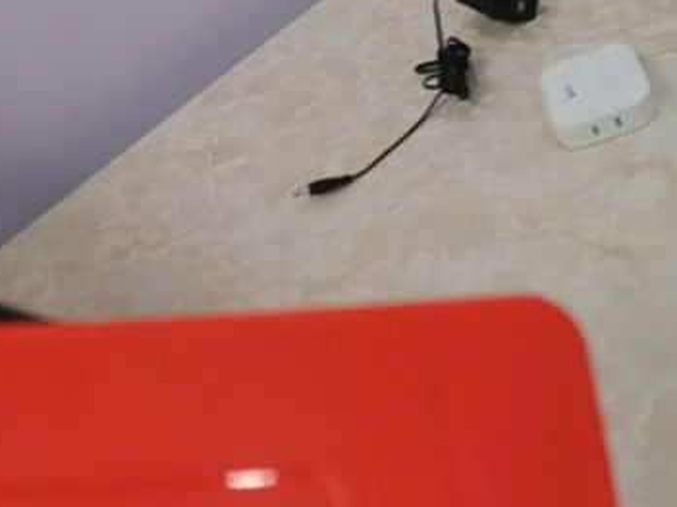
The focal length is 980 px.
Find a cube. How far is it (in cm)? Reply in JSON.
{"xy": [265, 457], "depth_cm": 7.3}
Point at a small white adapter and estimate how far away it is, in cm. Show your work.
Pixel: (596, 93)
Edge pixels: (547, 112), (648, 79)
Apparent span = √((648 - 547)² + (112 - 79)²) = 106 px
Physical span ≈ 5.7 cm
Depth = focal length × physical span / apparent span = 980 × 5.7 / 106 = 52.7 cm
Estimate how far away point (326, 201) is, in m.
0.58
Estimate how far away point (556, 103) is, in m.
0.52
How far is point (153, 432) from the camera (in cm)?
7.4
